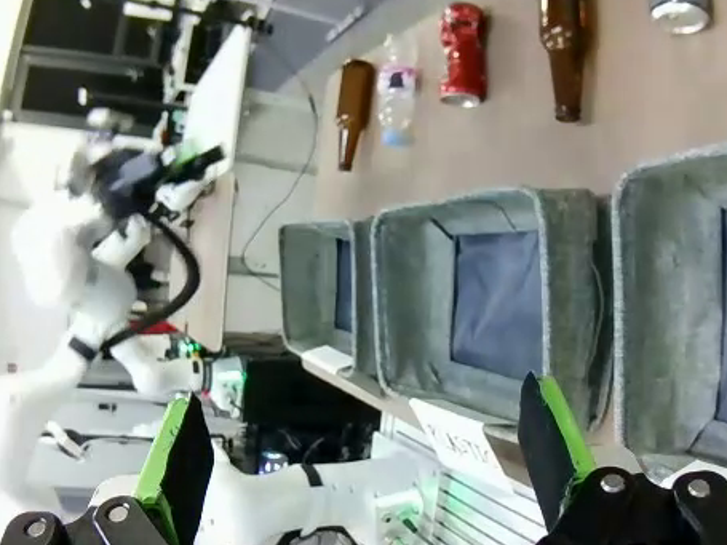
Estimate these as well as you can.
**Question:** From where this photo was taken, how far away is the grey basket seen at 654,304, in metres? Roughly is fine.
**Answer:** Around 0.40 m.

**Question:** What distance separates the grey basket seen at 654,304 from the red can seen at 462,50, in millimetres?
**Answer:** About 422 mm, straight-line.

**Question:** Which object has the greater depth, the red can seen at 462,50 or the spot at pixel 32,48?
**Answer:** The spot at pixel 32,48 sits farther back.

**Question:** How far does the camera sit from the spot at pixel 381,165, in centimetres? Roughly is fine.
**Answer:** Approximately 94 cm.

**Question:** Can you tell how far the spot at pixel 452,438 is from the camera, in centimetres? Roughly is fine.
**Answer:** 59 cm or so.

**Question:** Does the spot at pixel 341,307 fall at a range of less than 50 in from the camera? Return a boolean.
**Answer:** True

